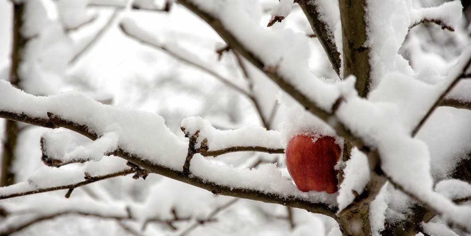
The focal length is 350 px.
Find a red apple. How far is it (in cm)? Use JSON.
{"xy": [313, 163], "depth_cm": 43.1}
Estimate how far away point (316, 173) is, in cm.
42.9
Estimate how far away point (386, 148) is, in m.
0.278
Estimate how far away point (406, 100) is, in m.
0.295
